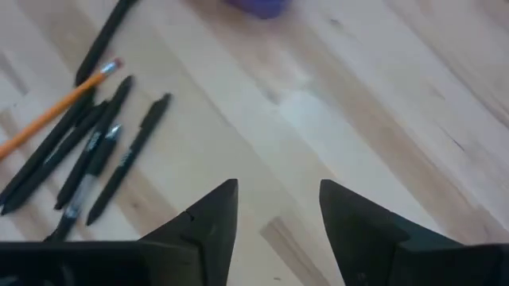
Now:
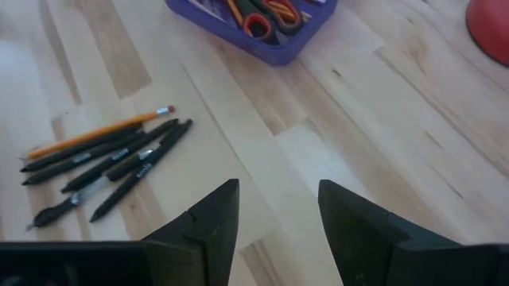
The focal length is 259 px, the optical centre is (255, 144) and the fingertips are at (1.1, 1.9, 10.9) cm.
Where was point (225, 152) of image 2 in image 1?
[221, 128]
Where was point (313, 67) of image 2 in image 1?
[307, 16]
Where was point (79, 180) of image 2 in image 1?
[67, 190]
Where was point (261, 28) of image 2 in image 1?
out of view
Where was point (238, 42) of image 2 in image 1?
out of view
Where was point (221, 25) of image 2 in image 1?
out of view
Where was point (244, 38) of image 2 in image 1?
out of view
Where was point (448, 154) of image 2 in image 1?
[452, 107]
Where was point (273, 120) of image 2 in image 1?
[270, 86]
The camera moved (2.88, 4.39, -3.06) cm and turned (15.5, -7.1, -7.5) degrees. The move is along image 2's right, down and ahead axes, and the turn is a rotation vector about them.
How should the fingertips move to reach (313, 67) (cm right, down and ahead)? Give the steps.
In image 1: (307, 16)
Lens distortion: small
Corrected for the turn = (307, 16) rotated by (-15.5, 7.1, 7.5) degrees = (347, 101)
Parallax in x = 347 − 313 = 34 px
Pixels from centre = 347 − 255 = 92 px
Depth = (focal length × move right − pixels from centre × move ahead) / parallax = (259 × 2.88 − 92 × (-3.06)) / 34 = (745.92 − (-281.52)) / 34 = 1027.44 / 34 = 30.2 cm
Right of the camera = (x − centre x) × depth / focal length = (313 − 255) × 30.2 / 259 = 6.8 cm
Down from the camera = (y − centre y) × depth / focal length = (67 − 144) × 30.2 / 259 = -9.0 cm
Offset = (right, down, depth) − fingertips = (6.8, -9.0, 30.2) − (1.1, 1.9, 10.9) = (5.7, -10.9, 19.3) cm
Would closing now pinch that exact spot? no
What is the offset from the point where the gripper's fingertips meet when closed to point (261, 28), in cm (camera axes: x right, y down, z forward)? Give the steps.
In image 1: out of view, so can't triangulate
Depth by eye ≈ 30.4 cm
Right of the camera = (x − centre x) × depth / focal length = (261 − 255) × 30.4 / 259 = 0.7 cm
Down from the camera = (y − centre y) × depth / focal length = (28 − 144) × 30.4 / 259 = -13.6 cm
Offset = (right, down, depth) − fingertips = (0.7, -13.6, 30.4) − (1.1, 1.9, 10.9) = (-0.4, -15.5, 19.5) cm
Would closing now pinch that exact spot? no
